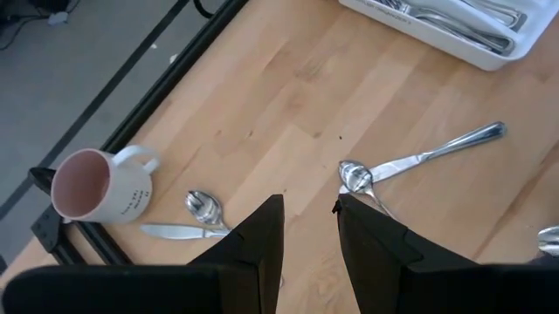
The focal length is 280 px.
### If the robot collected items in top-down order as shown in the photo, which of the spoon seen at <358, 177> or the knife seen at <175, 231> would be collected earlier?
The spoon.

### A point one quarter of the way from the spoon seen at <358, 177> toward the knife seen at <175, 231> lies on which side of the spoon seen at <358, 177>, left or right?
Left.

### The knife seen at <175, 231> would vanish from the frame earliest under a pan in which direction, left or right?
Right.

